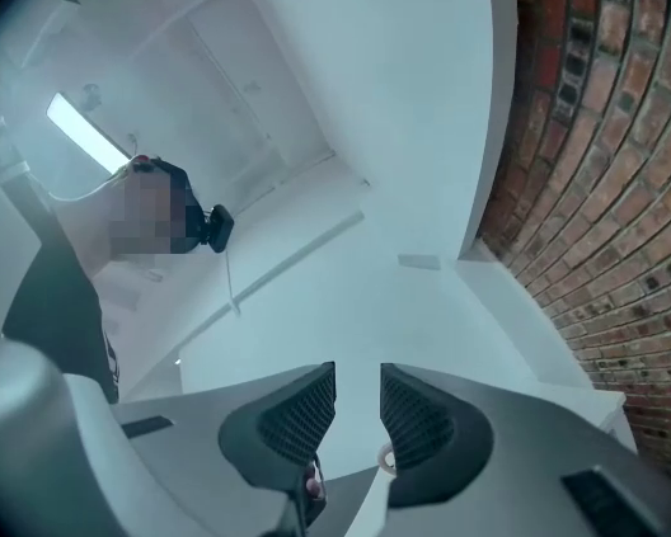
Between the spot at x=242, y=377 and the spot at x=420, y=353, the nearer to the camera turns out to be the spot at x=420, y=353.
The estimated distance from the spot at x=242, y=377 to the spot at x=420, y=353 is 118 cm.
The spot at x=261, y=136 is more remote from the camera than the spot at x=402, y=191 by 63 cm.
